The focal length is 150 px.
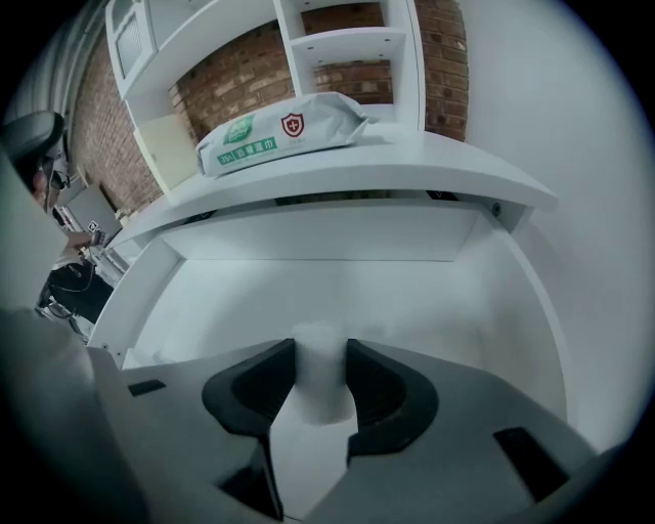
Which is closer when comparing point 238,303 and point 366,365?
point 366,365

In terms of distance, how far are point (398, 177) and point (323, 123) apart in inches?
3.15

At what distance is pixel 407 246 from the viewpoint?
0.448ft

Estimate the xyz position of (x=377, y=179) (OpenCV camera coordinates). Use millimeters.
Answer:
(31, -50, 83)

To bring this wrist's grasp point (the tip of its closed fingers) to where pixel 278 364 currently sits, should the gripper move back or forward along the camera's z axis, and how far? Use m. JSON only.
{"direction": "back", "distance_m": 0.024}

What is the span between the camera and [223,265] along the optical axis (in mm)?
212

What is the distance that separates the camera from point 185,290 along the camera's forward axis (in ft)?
0.680

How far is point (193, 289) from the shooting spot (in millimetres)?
203

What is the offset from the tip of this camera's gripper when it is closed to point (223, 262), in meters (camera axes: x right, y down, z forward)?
(-0.152, -0.054, 0.109)

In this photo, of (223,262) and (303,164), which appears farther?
(223,262)

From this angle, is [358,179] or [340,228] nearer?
[358,179]

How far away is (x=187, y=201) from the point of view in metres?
0.109

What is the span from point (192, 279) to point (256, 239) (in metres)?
0.165

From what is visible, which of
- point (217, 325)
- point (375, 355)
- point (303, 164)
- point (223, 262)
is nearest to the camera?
point (375, 355)

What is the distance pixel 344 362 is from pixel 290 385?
0.141ft

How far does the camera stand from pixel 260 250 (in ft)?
0.591

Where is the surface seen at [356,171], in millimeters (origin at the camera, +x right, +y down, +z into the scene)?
(18, -53, 81)

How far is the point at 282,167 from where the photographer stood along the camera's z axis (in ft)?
0.334

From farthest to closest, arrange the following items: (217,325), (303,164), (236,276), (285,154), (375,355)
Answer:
(236,276) → (217,325) → (285,154) → (303,164) → (375,355)

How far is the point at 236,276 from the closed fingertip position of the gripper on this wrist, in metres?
0.147

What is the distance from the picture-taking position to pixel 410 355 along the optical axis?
0.073 meters

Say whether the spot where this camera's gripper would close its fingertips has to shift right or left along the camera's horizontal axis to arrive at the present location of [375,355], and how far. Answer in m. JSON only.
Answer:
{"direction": "right", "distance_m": 0.035}

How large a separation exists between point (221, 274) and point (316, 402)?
0.669 ft

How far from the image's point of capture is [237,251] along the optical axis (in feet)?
0.628

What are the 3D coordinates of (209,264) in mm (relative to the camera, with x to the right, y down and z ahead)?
(-195, 2, 224)

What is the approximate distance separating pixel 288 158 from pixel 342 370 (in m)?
0.180

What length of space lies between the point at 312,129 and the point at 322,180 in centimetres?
6.2
